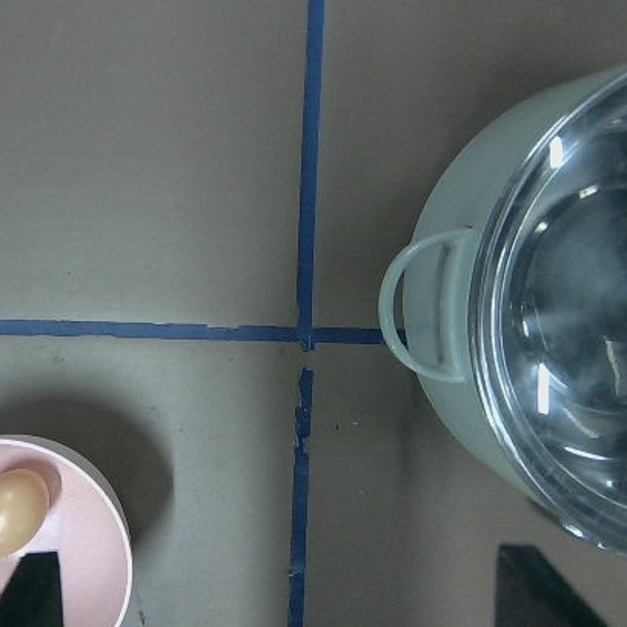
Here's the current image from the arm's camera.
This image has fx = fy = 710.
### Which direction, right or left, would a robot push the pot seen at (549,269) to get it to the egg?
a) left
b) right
a

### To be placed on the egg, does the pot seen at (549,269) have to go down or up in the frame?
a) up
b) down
b

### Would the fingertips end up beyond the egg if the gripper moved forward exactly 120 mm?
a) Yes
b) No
b

